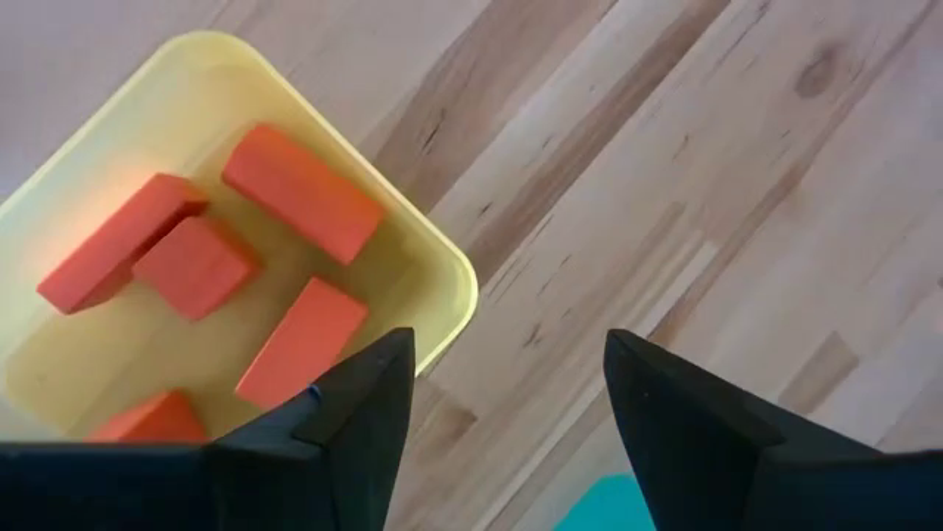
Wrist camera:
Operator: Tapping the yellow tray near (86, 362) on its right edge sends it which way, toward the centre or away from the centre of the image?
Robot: away from the centre
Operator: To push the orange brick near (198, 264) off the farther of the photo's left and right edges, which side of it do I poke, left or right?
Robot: left
